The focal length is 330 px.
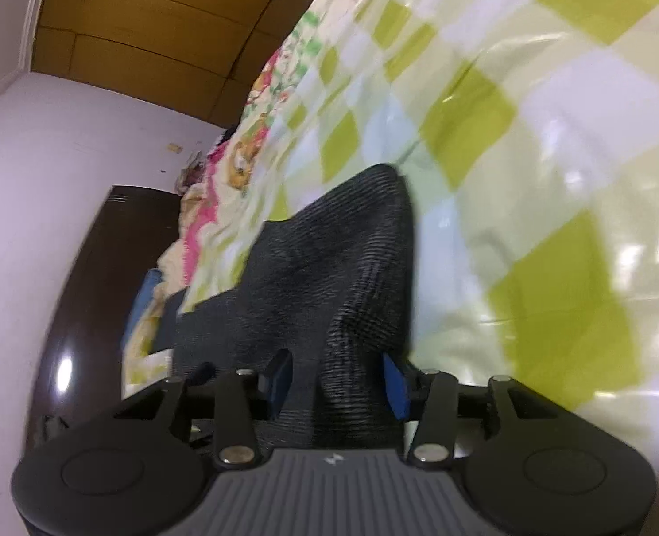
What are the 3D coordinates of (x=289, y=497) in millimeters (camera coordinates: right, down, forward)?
(-7, 37, 44)

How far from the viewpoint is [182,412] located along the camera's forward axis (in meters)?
0.07

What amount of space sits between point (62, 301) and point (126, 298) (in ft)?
1.08

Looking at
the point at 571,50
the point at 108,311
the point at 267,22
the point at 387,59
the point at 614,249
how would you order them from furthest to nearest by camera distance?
the point at 267,22, the point at 108,311, the point at 387,59, the point at 571,50, the point at 614,249

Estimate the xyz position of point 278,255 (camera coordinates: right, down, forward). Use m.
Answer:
(-0.035, -0.009, 0.227)

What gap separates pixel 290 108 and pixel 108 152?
185.7 cm

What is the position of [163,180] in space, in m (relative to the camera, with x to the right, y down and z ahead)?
(-1.034, -0.554, 1.822)

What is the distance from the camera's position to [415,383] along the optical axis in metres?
0.09

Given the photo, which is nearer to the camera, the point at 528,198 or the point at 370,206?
the point at 528,198

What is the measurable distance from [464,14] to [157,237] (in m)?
1.56

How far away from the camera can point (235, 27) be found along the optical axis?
1.69 meters

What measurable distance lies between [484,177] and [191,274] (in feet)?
3.43

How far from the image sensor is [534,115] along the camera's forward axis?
0.10 metres

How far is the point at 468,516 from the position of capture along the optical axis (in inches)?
1.47

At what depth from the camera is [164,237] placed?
1441 mm

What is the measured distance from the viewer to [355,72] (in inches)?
12.20

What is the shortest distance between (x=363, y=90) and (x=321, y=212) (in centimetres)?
14.9

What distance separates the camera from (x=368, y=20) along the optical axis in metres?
0.32

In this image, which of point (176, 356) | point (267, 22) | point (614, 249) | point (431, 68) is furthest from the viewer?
point (267, 22)

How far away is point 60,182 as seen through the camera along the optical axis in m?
1.40

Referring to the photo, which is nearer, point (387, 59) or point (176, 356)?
point (387, 59)

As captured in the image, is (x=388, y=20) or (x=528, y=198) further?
(x=388, y=20)

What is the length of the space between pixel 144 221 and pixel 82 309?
1.810ft
